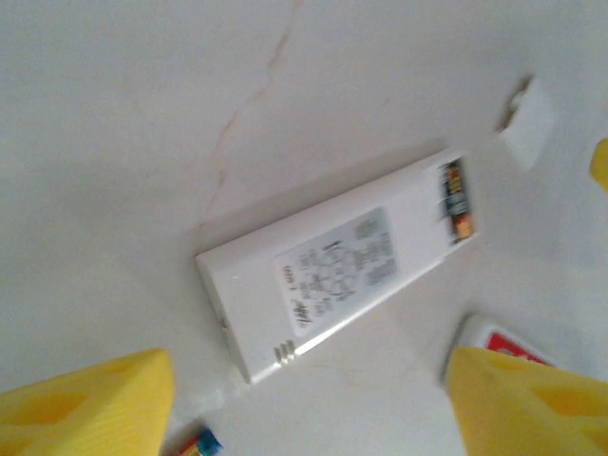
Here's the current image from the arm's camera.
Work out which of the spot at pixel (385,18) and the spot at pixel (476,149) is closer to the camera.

spot at pixel (385,18)

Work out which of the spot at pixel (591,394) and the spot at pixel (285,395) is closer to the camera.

spot at pixel (591,394)

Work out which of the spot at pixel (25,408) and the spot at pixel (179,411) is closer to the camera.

spot at pixel (25,408)

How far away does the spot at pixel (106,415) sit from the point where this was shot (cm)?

6.5

